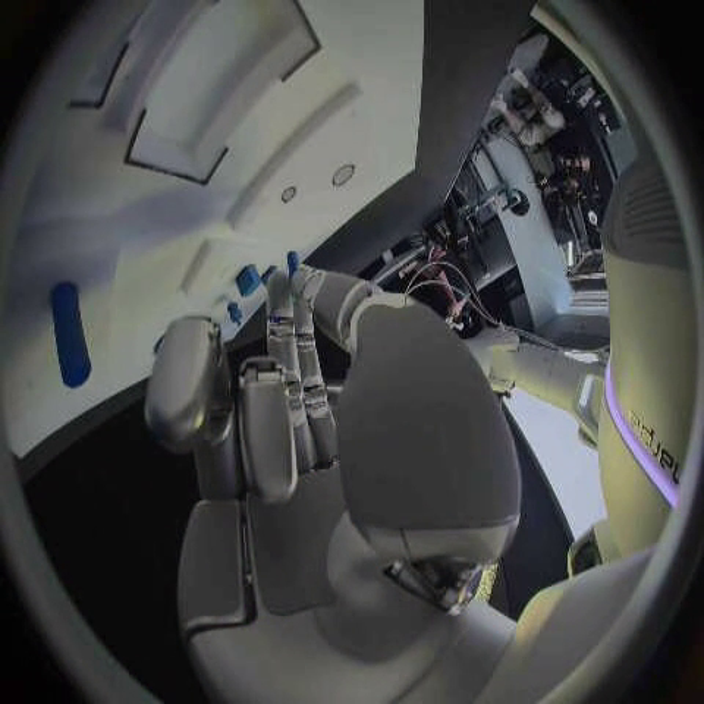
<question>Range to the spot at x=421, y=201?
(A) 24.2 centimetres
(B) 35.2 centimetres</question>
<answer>B</answer>
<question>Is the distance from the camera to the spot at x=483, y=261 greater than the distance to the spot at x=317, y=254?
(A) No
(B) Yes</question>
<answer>B</answer>
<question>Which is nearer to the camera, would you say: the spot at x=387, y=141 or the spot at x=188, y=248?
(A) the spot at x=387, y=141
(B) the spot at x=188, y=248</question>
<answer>B</answer>
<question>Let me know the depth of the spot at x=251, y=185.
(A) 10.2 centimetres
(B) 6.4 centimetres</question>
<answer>A</answer>
